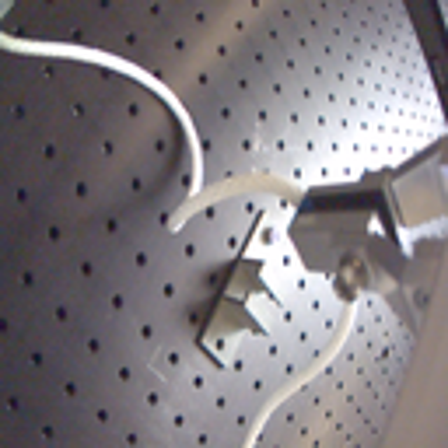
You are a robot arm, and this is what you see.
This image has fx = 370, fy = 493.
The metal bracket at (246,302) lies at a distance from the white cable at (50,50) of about 0.16 meters.
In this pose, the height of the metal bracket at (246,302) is 0.03 meters.
